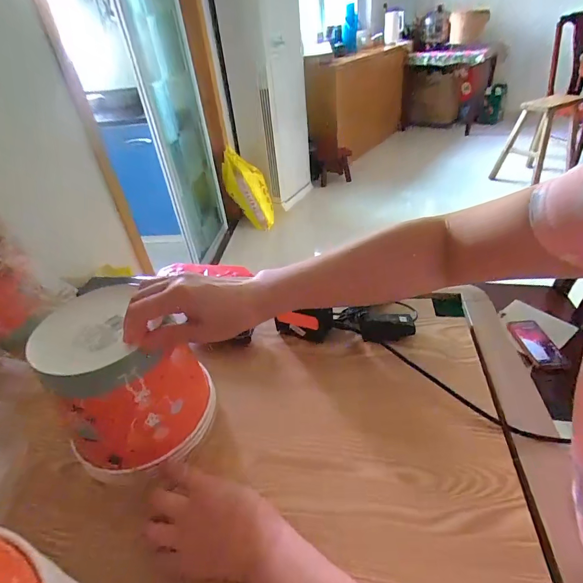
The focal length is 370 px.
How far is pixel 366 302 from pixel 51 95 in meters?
1.130

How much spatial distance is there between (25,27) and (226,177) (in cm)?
155.1

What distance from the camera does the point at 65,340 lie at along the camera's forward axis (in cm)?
34.5

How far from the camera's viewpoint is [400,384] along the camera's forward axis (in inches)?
17.94

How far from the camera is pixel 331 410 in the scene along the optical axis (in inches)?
17.24

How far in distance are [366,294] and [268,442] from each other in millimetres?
195

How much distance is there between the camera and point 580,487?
0.297 m

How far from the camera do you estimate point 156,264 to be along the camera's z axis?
2425 millimetres

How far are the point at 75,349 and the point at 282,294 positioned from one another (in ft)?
0.652

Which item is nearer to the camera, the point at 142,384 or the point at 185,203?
the point at 142,384

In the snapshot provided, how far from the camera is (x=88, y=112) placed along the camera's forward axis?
3.897ft

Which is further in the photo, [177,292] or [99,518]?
[99,518]

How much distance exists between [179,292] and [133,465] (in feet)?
0.653

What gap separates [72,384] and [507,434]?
438 millimetres

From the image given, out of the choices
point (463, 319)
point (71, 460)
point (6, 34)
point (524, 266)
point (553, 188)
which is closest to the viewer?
point (553, 188)

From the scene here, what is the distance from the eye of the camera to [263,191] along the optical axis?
241.4 centimetres

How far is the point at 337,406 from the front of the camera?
0.441 m

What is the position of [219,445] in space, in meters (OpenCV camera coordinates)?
(-0.077, 0.166, 0.395)

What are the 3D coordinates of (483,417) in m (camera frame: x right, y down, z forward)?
(0.215, 0.141, 0.412)

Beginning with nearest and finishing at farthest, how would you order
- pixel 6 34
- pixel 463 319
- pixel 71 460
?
pixel 71 460, pixel 463 319, pixel 6 34

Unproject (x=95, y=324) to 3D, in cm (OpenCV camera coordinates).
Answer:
(-19.9, 3.4, 37.3)

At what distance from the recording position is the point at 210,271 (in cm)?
103.5

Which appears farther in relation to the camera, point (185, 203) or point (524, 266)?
point (185, 203)
